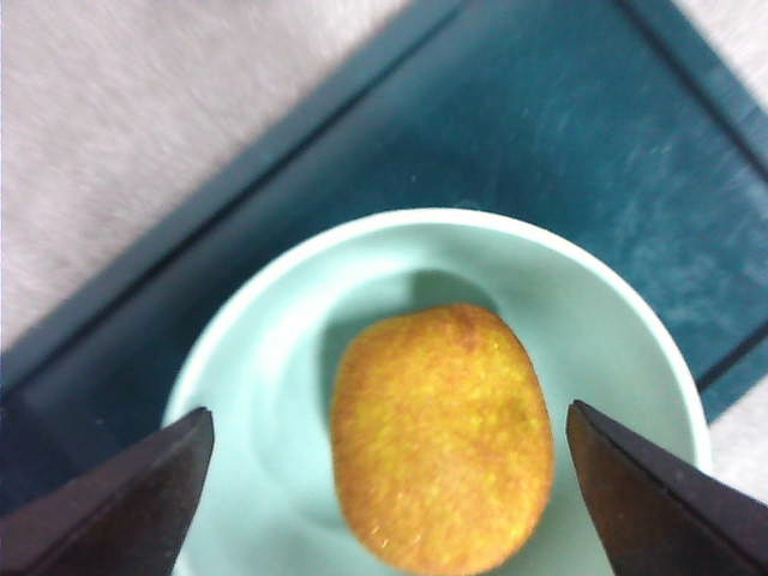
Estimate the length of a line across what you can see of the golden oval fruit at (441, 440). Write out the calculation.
True size ≈ 5.7 cm
Opposite edges: (331, 450), (551, 431)
Size in the image = √((551 - 331)² + (450 - 431)²) = 221 px
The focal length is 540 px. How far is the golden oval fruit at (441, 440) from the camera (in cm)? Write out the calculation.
Distance = focal length × true size / size in the image = 540 × 5.7 / 221 = 13.9 cm
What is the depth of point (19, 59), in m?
0.178
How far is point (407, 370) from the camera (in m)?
0.134
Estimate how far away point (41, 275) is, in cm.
17.8
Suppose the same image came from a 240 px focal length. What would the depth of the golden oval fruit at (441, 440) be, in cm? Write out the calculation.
Distance = focal length × true size / size in the image = 240 × 5.7 / 221 = 6.2 cm
